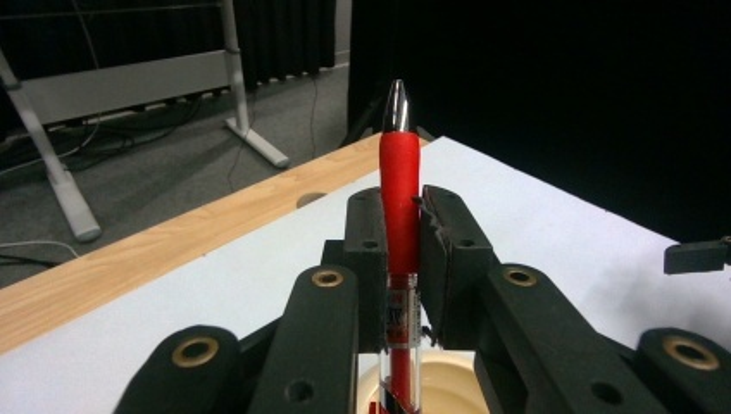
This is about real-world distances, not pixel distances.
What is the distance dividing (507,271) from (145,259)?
1.310 feet

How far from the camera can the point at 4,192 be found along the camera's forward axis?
1.405 meters

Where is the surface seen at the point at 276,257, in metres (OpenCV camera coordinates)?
(-0.087, 0.049, 0.367)

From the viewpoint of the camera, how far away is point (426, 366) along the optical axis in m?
0.191

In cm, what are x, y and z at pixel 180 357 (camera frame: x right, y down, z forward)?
(-2.8, 2.3, 5.6)

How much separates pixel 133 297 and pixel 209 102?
6.690 feet

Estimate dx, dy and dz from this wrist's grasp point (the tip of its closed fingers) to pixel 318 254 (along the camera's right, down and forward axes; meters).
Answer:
(-0.057, 0.039, 0.262)

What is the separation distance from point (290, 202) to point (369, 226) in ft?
1.304

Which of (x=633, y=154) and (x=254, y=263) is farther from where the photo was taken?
(x=633, y=154)

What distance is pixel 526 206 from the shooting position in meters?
0.466

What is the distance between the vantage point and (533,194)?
1.602 ft

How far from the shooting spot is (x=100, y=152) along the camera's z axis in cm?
164.2

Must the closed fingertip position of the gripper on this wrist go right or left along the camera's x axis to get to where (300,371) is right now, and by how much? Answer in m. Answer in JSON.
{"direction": "left", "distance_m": 0.018}

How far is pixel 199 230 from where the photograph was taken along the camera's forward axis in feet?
1.374

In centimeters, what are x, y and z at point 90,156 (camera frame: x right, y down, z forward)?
(-119.5, -22.3, 161.2)

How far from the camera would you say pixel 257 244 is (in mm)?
381

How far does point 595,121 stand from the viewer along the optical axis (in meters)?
0.800

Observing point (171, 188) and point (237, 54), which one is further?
point (237, 54)

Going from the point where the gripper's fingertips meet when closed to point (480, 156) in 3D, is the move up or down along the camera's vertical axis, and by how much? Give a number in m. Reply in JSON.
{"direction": "up", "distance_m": 0.084}

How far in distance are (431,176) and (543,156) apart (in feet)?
1.822

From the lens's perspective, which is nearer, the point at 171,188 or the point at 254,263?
the point at 254,263

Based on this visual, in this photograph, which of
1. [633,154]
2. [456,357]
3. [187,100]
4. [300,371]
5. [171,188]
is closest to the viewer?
[300,371]

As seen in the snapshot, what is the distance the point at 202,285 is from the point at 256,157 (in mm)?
1438

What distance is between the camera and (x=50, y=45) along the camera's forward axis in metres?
1.439

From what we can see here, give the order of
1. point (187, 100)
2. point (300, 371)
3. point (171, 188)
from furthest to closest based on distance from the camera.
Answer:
point (187, 100) → point (171, 188) → point (300, 371)

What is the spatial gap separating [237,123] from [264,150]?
9.60 inches

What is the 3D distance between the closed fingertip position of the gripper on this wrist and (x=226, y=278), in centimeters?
27.3
